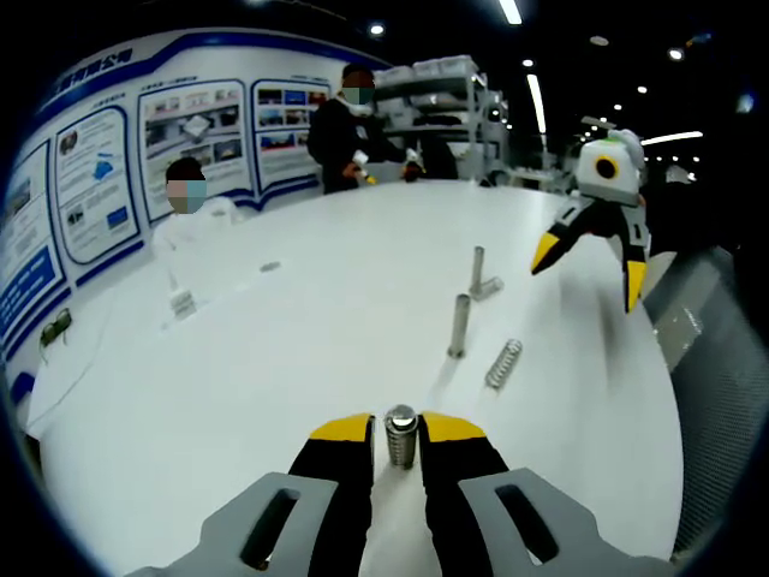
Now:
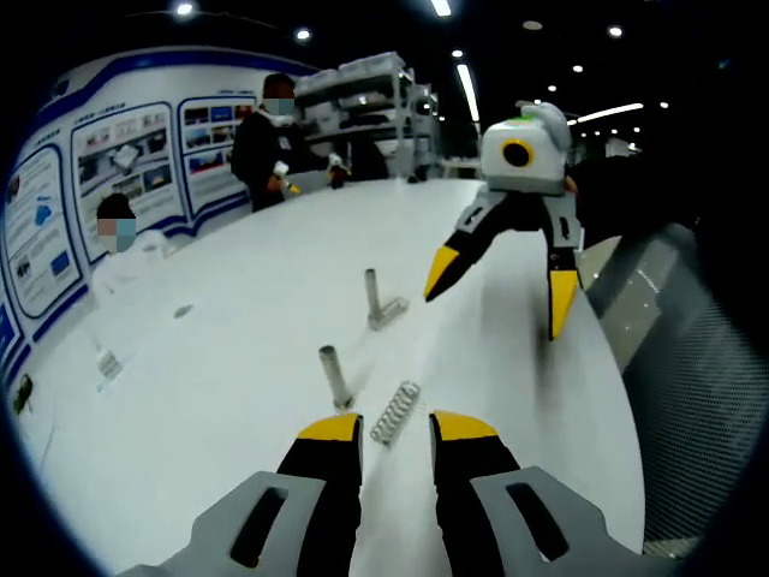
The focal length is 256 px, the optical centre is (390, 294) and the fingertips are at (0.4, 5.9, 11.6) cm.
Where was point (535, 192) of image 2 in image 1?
[615, 202]
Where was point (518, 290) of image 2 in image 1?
[589, 288]
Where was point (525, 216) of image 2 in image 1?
[607, 220]
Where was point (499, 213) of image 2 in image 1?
[587, 215]
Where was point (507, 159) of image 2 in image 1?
[598, 171]
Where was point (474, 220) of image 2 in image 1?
[569, 217]
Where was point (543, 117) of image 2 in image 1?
[625, 141]
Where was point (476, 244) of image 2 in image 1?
[568, 237]
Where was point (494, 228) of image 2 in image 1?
[580, 228]
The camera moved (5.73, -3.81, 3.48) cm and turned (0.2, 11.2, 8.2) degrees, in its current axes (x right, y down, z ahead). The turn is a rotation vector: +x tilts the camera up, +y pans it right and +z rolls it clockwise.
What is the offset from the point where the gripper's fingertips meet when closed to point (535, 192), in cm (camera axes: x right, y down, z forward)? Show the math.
Match in image 1: (615, 202)
Lens distortion: too large to triangulate
Depth ~ 18.7 cm
Right of the camera ~ 12.8 cm
Down from the camera ~ -9.0 cm
From the fingertips = (right, down, depth) - fingertips = (12.8, -9.0, 18.7) - (0.4, 5.9, 11.6) = (12.4, -14.9, 7.1) cm
Between the fingers? no
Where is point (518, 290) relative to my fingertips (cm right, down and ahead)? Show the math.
Match in image 1: (589, 288)
Lens distortion: too large to triangulate
Depth ~ 31.1 cm
Right of the camera ~ 17.1 cm
Down from the camera ~ -0.6 cm
From the fingertips = (right, down, depth) - fingertips = (17.1, -0.6, 31.1) - (0.4, 5.9, 11.6) = (16.7, -6.5, 19.5) cm
Between the fingers? no
